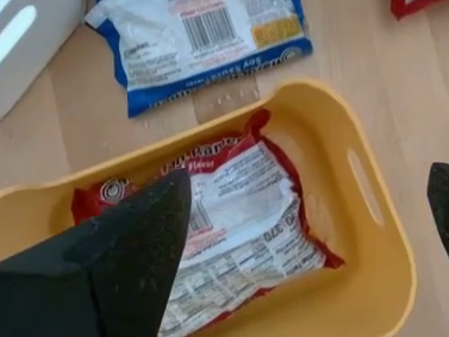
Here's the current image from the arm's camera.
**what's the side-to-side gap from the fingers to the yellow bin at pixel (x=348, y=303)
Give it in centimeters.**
Estimate: 3.8 cm to the right.

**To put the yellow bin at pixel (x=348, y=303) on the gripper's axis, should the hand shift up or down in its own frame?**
Move the gripper down.

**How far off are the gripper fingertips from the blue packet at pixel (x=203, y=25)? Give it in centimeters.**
I'd put it at 17.1 cm.

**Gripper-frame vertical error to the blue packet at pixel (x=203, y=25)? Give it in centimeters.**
Move 2.7 cm up.

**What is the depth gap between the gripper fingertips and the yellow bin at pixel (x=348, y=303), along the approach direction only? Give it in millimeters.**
86 mm ahead.

